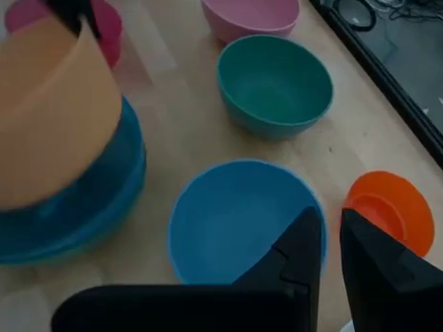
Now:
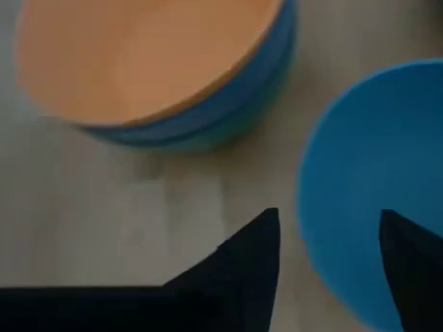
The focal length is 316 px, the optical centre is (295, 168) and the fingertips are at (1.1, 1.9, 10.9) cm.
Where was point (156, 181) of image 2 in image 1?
[29, 290]
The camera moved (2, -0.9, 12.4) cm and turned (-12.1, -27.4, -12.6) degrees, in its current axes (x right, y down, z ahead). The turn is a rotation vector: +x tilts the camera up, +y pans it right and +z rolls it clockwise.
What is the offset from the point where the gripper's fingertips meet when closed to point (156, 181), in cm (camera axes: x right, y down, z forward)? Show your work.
Same point in image 1: (29, 290)
Lens distortion: small
Corrected for the turn = (29, 290) rotated by (12.1, 27.4, 12.6) degrees = (220, 169)
Disparity in x = 220 - 156 = 64 px
Pixels from centre = 220 - 295 = -75 px
Depth = (focal length * move right - pixels from centre * move ahead) / disparity = (316 * 2 - (-75) * 12.4) / 64 = (632 - (-930)) / 64 = 1562 / 64 = 24.4 cm
Right of the camera = (x - centre x) * depth / focal length = (156 - 295) * 24.4 / 316 = -10.7 cm
Down from the camera = (y - centre y) * depth / focal length = (181 - 168) * 24.4 / 316 = 1.0 cm
Offset = (right, down, depth) - fingertips = (-10.7, 1.0, 24.4) - (1.1, 1.9, 10.9) = (-11.8, -0.9, 13.5) cm
If I closed now, would that point be between the fingertips? no
